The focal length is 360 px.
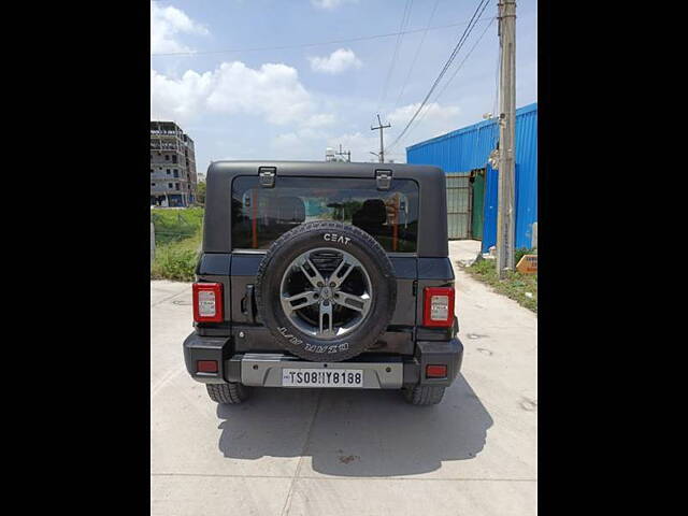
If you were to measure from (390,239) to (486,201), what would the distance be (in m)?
9.15

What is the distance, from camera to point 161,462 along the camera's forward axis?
2301 mm

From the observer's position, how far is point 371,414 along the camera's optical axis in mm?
2838

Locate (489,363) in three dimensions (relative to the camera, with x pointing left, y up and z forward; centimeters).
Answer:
(-157, -114, 387)

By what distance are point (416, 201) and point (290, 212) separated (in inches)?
35.3

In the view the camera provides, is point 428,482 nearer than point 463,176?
Yes

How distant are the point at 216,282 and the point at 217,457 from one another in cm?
115

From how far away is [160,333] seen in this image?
4.78 meters

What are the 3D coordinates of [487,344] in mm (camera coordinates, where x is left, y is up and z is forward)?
(-1772, -1068, 4422)

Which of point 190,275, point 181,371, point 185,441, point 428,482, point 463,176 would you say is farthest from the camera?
point 463,176

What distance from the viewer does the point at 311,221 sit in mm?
2373

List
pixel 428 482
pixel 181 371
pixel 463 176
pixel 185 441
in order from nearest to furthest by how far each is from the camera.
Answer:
pixel 428 482 → pixel 185 441 → pixel 181 371 → pixel 463 176

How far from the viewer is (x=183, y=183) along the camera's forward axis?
6306 cm

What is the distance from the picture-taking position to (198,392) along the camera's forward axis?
3209mm

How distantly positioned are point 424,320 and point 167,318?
448cm

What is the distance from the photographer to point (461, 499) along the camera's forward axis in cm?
199

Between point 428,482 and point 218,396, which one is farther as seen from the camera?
point 218,396

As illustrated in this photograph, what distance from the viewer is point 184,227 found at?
15078mm

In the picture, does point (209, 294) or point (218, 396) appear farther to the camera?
point (218, 396)

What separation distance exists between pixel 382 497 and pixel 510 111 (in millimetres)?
7247

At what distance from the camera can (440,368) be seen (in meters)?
2.30

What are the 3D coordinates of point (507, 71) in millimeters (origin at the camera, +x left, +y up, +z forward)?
(-3184, 3622, 6957)

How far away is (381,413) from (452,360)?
0.89 m
